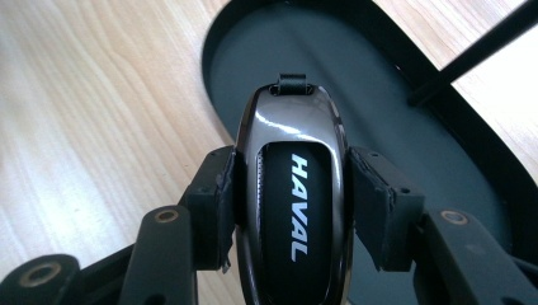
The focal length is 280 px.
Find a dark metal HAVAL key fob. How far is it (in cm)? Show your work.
Location: (293, 212)
Edges: (237, 189), (343, 189)
Size in the image = 343 − 237 = 106 px
True size ≈ 3.3 cm
Distance from the camera = focal length × true size / size in the image = 280 × 3.3 / 106 = 8.7 cm
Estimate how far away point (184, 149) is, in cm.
22.3
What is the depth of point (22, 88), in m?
0.24
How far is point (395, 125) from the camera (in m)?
0.23
